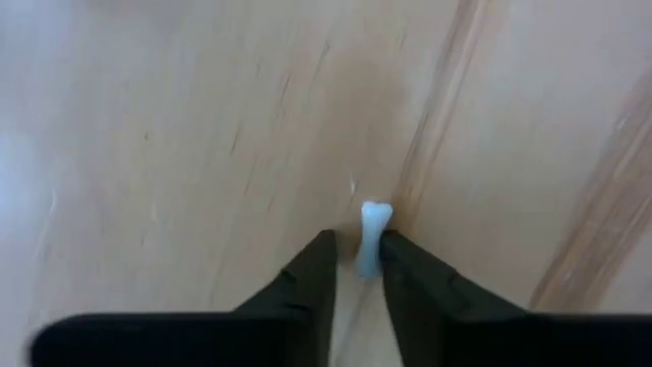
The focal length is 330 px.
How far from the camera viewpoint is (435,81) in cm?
9.2

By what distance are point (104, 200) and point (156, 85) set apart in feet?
0.131

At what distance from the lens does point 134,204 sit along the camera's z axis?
0.335 feet

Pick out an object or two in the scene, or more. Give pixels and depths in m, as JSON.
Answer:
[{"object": "small white bone", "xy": [372, 237], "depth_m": 0.100}]

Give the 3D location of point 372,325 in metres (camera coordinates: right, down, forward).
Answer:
(0.014, 0.046, 0.109)

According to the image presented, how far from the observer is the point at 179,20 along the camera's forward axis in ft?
0.295

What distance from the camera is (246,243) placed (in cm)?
10.4

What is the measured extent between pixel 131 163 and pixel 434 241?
95 millimetres

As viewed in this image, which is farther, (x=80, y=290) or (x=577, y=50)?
(x=80, y=290)

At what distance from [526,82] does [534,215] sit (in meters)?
0.039

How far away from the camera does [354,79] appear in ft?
0.303

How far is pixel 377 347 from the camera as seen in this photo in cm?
11.1

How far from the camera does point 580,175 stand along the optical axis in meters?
0.096

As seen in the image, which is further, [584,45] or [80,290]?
[80,290]

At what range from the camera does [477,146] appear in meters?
0.095

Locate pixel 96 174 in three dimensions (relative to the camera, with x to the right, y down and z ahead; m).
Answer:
(-0.071, -0.004, 0.100)

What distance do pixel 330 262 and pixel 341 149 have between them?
0.034m
